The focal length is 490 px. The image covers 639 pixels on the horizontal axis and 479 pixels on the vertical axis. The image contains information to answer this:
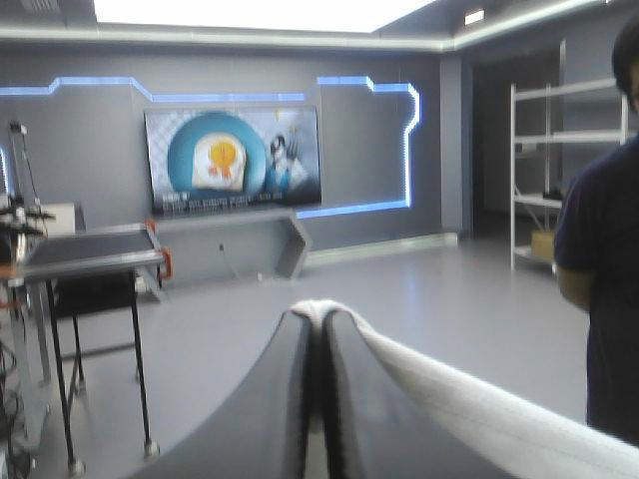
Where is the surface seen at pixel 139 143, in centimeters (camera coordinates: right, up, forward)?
(-144.9, 59.2, 407.9)

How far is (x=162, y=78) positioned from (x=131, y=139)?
56.6 centimetres

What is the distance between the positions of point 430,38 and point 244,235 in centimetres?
268.0

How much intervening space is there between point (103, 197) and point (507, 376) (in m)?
3.234

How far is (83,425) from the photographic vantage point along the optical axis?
2.780 meters

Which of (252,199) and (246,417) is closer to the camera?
(246,417)

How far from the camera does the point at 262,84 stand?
4.432 meters

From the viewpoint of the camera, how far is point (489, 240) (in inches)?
218.61

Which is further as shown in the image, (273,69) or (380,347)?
(273,69)

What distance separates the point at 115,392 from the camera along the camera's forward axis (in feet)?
10.216

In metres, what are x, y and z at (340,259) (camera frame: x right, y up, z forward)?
(0.260, -0.460, 5.031)

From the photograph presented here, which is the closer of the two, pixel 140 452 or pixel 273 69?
pixel 140 452

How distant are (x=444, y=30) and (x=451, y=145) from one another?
3.754ft

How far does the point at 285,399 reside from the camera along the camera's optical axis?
78 mm

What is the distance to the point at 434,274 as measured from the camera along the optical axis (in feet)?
15.085

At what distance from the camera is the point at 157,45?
4064 millimetres

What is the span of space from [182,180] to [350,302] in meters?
1.762

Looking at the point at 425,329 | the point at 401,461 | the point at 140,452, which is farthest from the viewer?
the point at 425,329

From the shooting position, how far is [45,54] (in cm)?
377.3

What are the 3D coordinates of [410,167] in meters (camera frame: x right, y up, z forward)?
(0.993, 0.500, 5.143)

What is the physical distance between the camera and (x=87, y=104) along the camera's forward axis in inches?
154.00

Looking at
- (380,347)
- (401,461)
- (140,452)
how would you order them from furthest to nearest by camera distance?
1. (140,452)
2. (380,347)
3. (401,461)

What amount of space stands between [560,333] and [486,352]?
588mm
